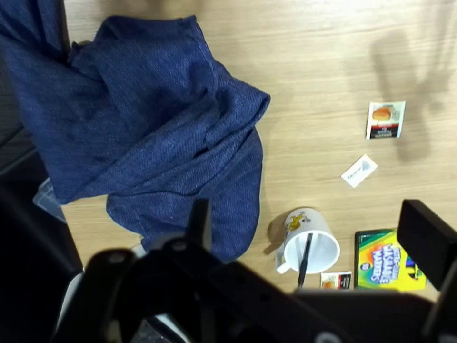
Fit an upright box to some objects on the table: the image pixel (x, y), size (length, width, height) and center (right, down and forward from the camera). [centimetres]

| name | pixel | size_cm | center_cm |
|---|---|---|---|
| white mug | [324, 249] | [10.3, 9.4, 9.9] | [13.9, 11.8, 62.8] |

